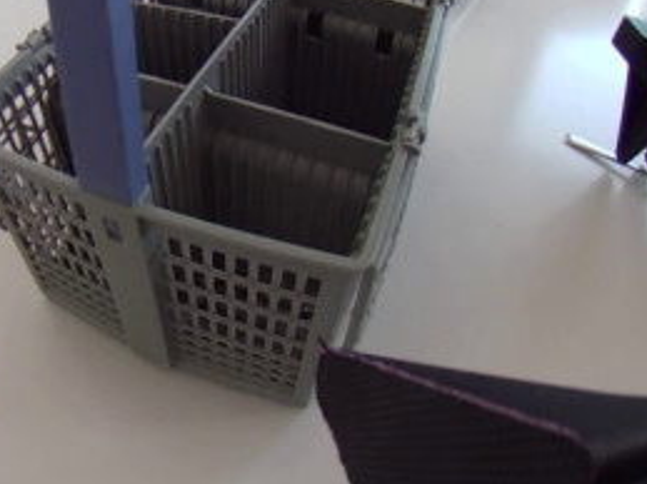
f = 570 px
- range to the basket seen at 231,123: 21.2 cm
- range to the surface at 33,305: 25.2 cm
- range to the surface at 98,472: 21.1 cm
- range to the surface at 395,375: 8.2 cm
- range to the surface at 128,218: 15.8 cm
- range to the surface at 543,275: 30.4 cm
